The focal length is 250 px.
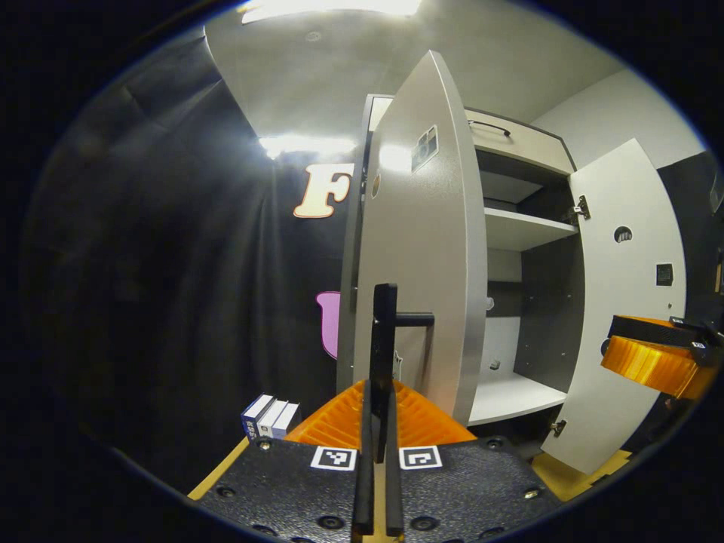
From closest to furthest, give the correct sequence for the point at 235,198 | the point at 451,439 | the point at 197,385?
the point at 451,439 → the point at 197,385 → the point at 235,198

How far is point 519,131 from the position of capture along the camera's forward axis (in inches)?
5.18

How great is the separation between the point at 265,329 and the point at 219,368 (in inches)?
3.38

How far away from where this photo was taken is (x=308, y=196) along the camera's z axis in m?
0.30

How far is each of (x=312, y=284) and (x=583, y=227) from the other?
29.3cm

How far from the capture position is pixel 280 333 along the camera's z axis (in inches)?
10.95

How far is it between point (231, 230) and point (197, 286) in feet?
0.29

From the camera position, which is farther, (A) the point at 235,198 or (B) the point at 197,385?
(A) the point at 235,198

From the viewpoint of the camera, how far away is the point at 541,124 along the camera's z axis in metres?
0.26

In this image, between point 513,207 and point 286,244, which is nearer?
point 513,207

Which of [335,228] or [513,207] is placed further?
[335,228]

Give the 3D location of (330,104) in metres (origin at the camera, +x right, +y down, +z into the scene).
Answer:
(-0.048, -0.257, 0.252)

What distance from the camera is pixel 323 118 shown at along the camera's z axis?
25.8 cm

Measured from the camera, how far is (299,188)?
308 millimetres

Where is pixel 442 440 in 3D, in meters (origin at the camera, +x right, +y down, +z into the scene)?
(0.028, 0.071, 0.064)

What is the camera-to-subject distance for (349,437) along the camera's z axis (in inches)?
2.73

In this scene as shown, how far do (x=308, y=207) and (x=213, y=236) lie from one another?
0.425 ft

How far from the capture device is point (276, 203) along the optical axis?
308 mm

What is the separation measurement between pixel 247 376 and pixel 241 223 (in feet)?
0.72

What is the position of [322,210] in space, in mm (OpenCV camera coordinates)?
(-52, -88, 298)

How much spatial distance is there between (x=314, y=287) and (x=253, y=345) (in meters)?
0.12

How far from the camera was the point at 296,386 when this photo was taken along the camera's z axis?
0.873ft

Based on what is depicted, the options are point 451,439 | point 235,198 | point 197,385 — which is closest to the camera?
point 451,439
